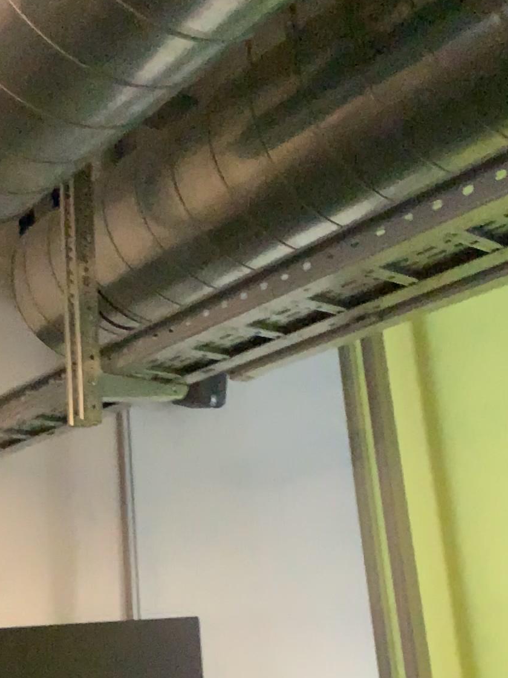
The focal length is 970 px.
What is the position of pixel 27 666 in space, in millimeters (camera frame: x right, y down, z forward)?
(-493, 713, 2070)

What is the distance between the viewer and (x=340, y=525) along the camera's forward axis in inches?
148

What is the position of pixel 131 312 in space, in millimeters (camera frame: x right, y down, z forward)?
(-271, -59, 2138)

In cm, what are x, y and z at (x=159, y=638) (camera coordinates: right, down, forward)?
(-23, 73, 233)

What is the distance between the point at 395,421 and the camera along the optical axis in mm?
2244

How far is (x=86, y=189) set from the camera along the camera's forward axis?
2.05m

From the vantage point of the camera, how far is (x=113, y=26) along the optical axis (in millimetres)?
1161

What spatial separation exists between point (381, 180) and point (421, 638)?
1.03 meters

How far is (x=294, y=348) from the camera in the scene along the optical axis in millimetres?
1815

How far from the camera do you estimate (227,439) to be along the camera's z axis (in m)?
3.49

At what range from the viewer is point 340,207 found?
1694 mm

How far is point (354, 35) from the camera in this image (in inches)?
63.6

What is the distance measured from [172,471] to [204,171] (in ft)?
5.27

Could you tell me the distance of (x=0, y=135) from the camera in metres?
1.37
